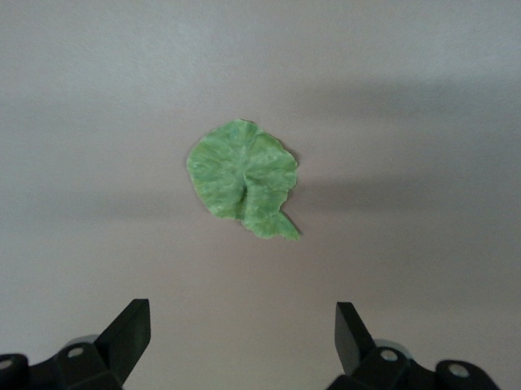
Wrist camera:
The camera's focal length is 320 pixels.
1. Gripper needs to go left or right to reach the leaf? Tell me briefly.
Pretty sure it's left.
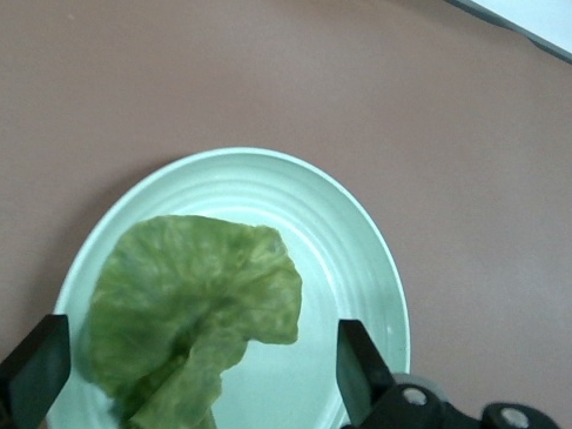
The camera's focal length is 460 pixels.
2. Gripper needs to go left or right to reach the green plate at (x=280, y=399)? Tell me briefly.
Pretty sure it's right.
